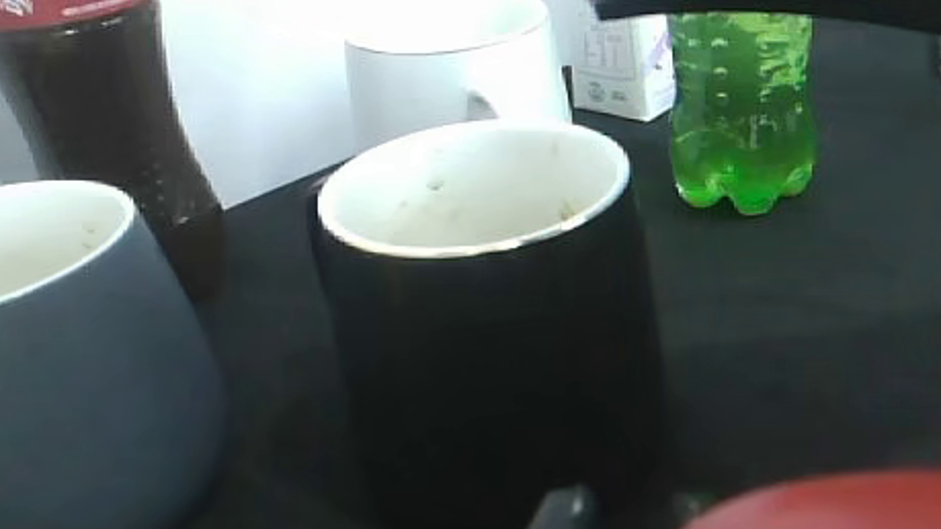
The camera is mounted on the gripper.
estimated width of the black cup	7.8 centimetres.
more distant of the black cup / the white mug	The white mug.
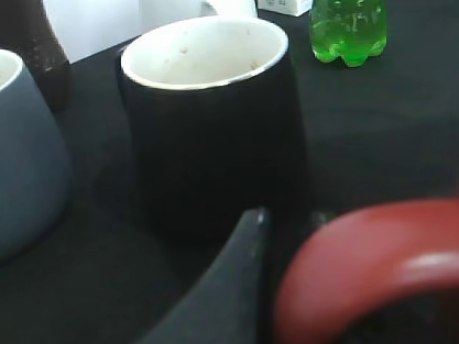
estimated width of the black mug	7.9 centimetres.
